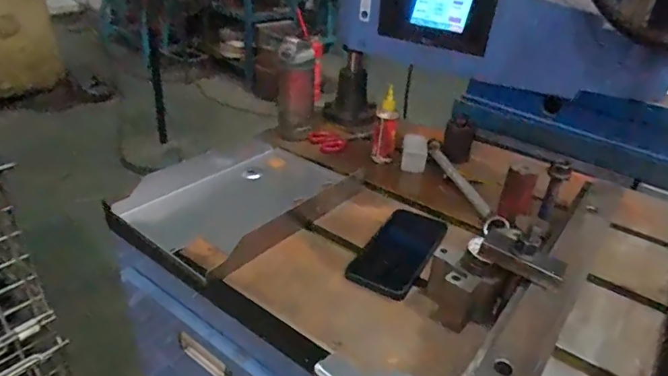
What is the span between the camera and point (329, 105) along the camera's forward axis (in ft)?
3.227

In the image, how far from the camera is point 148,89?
5.675ft

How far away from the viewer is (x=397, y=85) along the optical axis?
106.3 centimetres

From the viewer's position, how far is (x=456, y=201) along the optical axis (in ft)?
2.443

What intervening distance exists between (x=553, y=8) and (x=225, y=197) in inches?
22.79

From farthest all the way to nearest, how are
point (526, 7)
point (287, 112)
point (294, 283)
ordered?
point (287, 112) > point (526, 7) > point (294, 283)

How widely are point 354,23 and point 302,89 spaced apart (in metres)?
0.166

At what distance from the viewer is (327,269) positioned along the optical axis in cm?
57.6

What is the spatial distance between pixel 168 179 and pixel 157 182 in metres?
0.021

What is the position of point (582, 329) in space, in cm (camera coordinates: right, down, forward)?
(27.9, 15.9, 51.8)

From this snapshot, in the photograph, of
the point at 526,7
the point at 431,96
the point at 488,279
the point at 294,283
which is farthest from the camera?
the point at 431,96

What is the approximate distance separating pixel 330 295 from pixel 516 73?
47.8 centimetres

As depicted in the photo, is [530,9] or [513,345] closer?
[513,345]

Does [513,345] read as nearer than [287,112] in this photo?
Yes

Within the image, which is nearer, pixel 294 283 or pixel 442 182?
pixel 294 283

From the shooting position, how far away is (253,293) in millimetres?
521

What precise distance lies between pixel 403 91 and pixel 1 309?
90.6 cm

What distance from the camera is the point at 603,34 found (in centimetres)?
66.2

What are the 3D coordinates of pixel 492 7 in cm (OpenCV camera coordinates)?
(24.3, -27.7, 70.5)

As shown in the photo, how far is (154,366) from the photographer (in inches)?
45.78

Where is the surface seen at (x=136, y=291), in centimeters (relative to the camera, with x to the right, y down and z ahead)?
(-44.5, 23.3, 103.7)

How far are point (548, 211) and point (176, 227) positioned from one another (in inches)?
20.76

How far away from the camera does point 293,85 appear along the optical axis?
918mm
